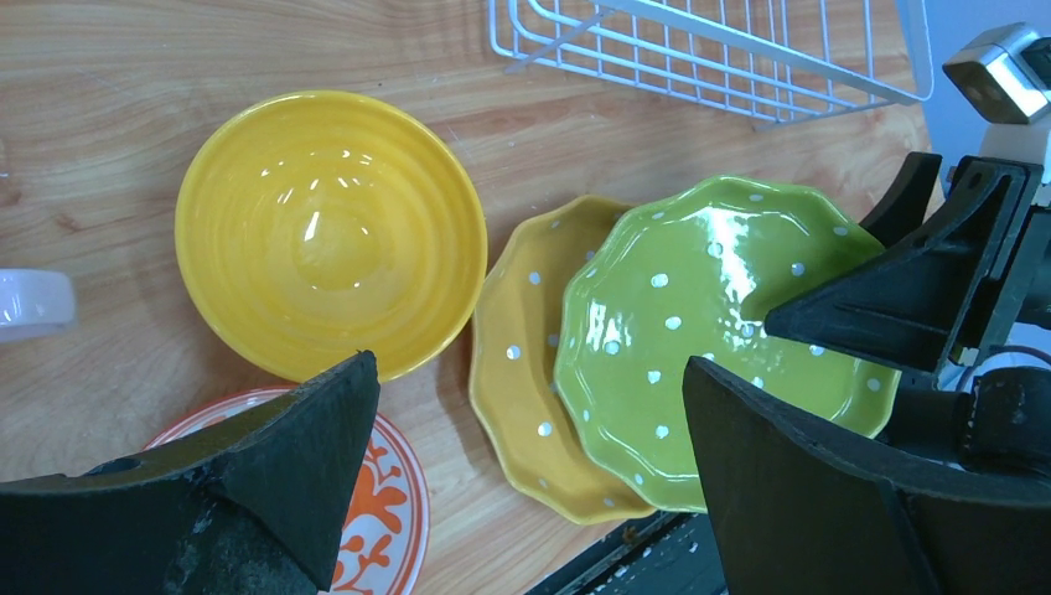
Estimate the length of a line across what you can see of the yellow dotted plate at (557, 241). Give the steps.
Actual span ≈ 17.0 cm
Opposite edges: (541, 216), (567, 517)
Span in the image = sqrt((567 - 541)^2 + (517 - 216)^2) = 302 px
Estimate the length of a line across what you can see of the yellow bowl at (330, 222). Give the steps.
Actual span ≈ 12.5 cm
Opposite edges: (175, 238), (485, 233)
Span in the image = sqrt((485 - 175)^2 + (238 - 233)^2) = 310 px
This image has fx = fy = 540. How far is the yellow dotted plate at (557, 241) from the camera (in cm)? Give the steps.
Depth = focal length * actual span / span in the image = 540 * 17.0 / 302 = 30.4 cm
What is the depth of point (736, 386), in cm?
11.6
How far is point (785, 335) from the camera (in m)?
0.276
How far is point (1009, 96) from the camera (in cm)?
23.7
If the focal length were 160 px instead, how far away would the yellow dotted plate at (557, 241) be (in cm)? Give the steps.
Depth = focal length * actual span / span in the image = 160 * 17.0 / 302 = 9.0 cm
